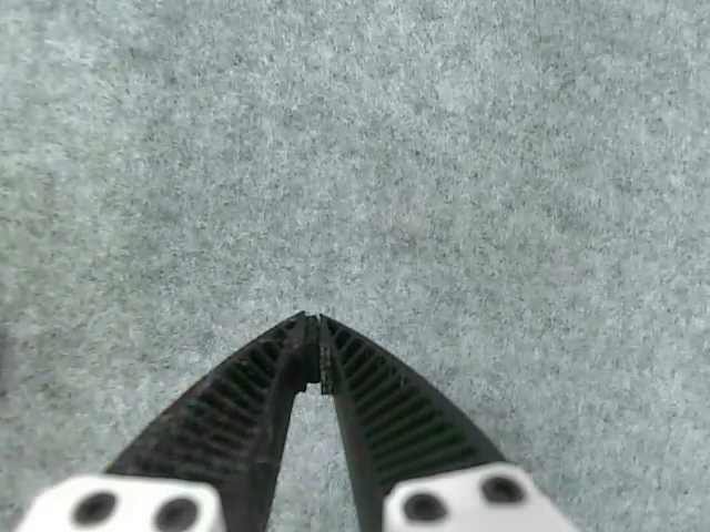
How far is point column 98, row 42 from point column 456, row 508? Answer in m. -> 0.20 meters
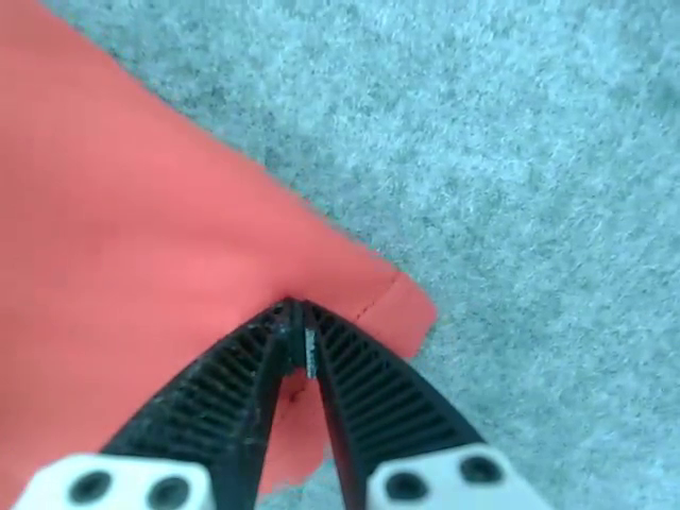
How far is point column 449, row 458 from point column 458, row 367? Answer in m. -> 0.07 meters
